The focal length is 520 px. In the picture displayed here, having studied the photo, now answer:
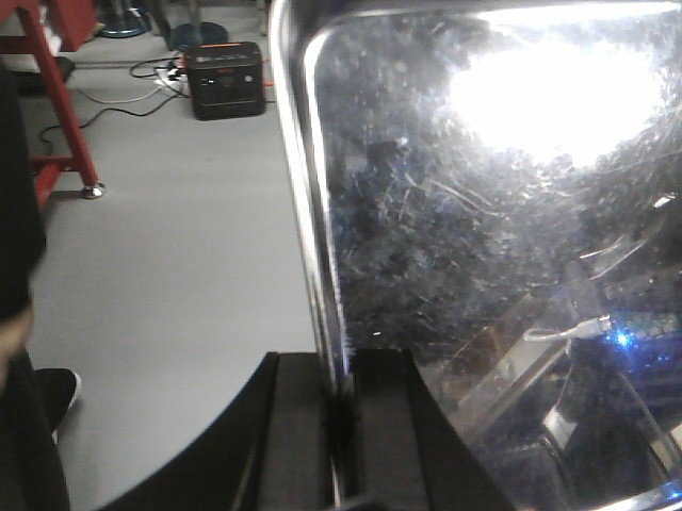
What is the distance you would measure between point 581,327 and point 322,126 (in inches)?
4.17

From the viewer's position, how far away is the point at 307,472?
7.8 centimetres

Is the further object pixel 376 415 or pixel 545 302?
pixel 545 302

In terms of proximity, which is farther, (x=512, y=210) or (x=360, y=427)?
(x=512, y=210)

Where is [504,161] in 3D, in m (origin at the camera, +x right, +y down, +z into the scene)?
(0.052, -0.021, 0.155)

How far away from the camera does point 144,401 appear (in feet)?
4.333

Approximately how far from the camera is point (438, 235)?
0.154 metres

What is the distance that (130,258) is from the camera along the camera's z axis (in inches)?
66.74

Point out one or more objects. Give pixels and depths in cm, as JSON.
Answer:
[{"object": "silver tray", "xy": [478, 234], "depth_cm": 15.8}]

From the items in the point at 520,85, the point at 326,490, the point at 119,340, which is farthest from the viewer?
the point at 119,340

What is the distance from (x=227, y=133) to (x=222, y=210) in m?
0.540

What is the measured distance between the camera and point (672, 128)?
166 mm

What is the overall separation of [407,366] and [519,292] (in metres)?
0.080

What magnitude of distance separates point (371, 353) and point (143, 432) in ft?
4.346

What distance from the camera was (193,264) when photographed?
1.672 m

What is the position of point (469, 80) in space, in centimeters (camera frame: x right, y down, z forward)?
(4.0, -4.3, 15.0)

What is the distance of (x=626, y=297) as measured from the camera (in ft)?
0.566

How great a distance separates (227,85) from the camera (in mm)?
2387
